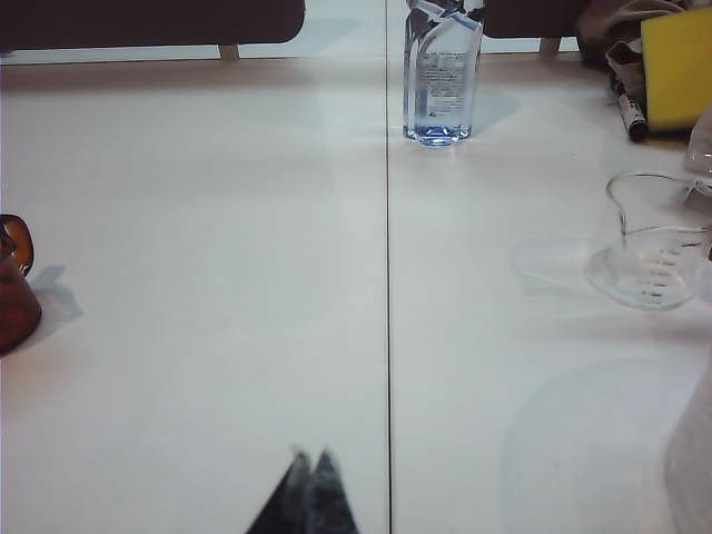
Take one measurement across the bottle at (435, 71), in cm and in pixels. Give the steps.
Real span: about 5.9 cm
Opposite edges: (404, 70), (475, 73)
Span in pixels = sqrt((475 - 404)^2 + (73 - 70)^2) = 71 px
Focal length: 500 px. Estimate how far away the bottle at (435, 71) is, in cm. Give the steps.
Depth = focal length * real span / span in pixels = 500 * 5.9 / 71 = 41.5 cm
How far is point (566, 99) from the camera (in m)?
0.520
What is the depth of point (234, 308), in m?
0.291
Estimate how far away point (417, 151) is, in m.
0.439
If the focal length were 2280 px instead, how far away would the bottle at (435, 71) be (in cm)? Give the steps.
Depth = focal length * real span / span in pixels = 2280 * 5.9 / 71 = 189.5 cm
